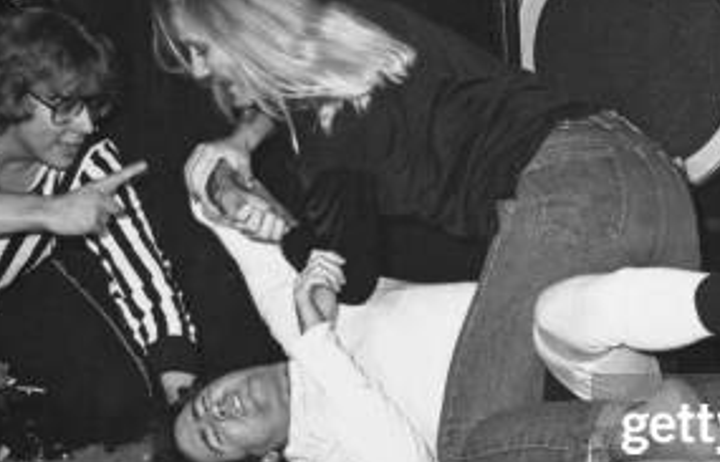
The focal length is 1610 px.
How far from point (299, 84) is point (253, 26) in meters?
0.15

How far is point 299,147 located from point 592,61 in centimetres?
114

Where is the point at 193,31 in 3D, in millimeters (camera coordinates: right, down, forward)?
(-343, -411, 3373)

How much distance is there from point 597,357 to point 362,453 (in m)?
0.51

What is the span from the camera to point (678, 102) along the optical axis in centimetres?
394

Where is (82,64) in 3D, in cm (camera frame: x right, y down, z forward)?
(-61, -36, 359)

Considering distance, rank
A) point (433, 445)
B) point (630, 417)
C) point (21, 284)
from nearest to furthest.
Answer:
point (630, 417) < point (433, 445) < point (21, 284)

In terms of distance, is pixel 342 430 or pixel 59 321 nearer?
pixel 342 430

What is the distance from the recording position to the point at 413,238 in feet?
12.7

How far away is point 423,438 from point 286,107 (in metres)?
0.69

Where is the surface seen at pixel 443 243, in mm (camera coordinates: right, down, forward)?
(200, 30, 3861)

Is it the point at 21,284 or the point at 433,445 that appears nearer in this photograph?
the point at 433,445

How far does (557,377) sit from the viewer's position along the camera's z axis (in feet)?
9.36

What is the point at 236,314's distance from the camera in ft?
12.6

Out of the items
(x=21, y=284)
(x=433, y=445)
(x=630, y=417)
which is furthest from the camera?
(x=21, y=284)

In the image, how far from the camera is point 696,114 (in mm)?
3919

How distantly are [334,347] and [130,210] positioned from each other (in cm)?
89

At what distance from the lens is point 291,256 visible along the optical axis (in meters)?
3.31

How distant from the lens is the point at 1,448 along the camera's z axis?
362 centimetres

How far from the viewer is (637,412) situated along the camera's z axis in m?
2.54

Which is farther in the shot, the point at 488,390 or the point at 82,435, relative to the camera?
the point at 82,435

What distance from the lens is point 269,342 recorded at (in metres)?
3.85

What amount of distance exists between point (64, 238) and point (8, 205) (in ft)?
0.79
